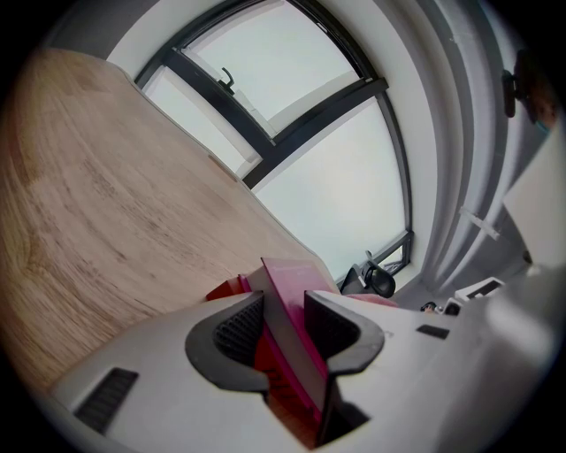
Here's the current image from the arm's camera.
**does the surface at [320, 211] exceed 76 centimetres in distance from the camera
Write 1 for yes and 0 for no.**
1

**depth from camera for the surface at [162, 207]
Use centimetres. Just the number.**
12.6

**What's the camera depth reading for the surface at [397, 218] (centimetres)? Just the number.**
117.8

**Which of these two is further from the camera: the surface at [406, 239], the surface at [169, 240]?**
surface at [406, 239]

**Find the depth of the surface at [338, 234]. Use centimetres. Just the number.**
112.1

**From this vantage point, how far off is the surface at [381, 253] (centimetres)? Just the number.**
142.2

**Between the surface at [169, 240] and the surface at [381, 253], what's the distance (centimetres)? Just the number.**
190.3

